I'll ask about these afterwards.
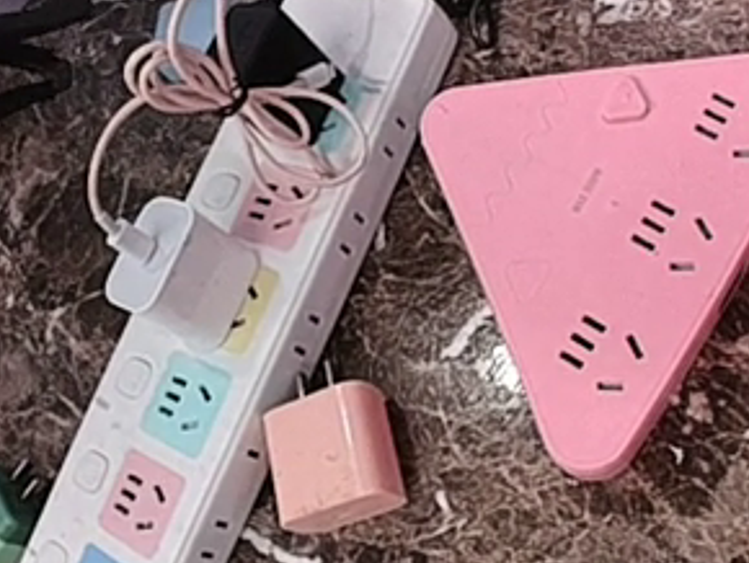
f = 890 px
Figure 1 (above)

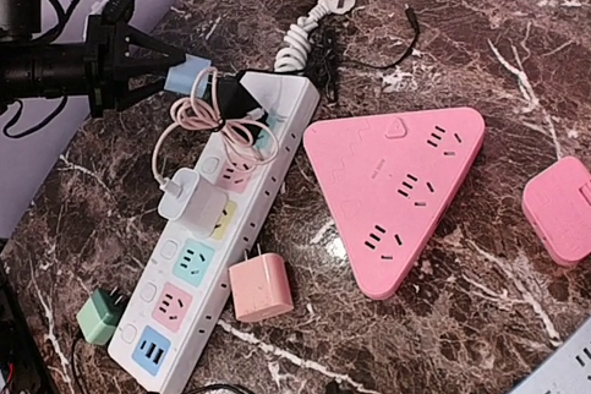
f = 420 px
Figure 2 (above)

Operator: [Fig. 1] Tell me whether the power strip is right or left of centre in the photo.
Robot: Left.
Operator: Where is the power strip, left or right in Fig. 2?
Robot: Right.
